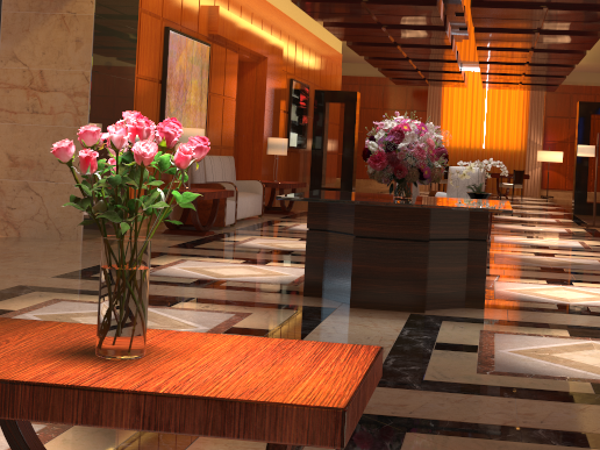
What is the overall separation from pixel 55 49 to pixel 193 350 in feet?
29.1

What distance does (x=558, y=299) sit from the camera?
8.09 metres

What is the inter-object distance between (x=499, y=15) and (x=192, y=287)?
917 centimetres

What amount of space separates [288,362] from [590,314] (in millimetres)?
5223

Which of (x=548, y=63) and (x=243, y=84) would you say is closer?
(x=243, y=84)

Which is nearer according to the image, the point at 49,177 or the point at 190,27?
the point at 49,177

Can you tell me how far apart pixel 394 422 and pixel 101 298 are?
1935 millimetres

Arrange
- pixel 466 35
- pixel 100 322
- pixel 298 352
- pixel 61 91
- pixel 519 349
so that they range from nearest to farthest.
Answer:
pixel 100 322
pixel 298 352
pixel 519 349
pixel 61 91
pixel 466 35

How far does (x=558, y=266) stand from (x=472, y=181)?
13.9ft

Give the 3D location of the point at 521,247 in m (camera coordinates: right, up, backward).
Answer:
(2.80, -0.28, -12.96)

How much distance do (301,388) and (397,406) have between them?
2196 millimetres

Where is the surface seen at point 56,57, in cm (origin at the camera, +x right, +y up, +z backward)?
(-258, 178, -1096)

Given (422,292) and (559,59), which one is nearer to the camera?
(422,292)

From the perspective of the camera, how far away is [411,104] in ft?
113

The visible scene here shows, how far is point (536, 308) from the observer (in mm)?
7513

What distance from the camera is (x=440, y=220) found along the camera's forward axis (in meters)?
7.18

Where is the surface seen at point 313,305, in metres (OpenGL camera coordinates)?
(0.10, -0.55, -7.19)

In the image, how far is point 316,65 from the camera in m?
24.4

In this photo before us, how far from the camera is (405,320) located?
6710 millimetres

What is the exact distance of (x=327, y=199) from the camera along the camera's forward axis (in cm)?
698

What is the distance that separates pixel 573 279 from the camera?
9.54 metres

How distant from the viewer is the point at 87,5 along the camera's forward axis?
1087 cm

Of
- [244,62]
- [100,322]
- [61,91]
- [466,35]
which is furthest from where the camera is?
[466,35]
